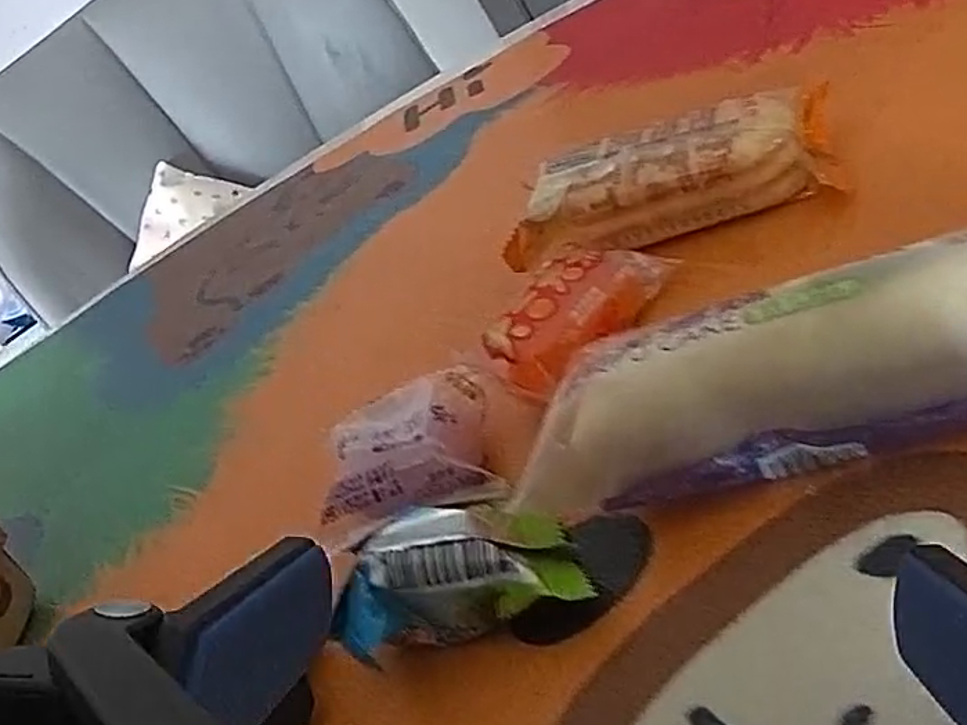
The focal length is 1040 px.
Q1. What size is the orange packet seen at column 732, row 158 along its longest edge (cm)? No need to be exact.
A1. close to 9cm

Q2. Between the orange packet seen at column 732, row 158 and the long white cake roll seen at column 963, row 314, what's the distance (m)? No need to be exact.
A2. They're about 0.12m apart.

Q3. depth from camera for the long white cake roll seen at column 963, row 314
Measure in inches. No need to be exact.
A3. Roughly 7in.

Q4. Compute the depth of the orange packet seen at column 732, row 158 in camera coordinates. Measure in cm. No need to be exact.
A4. 29cm, roughly.

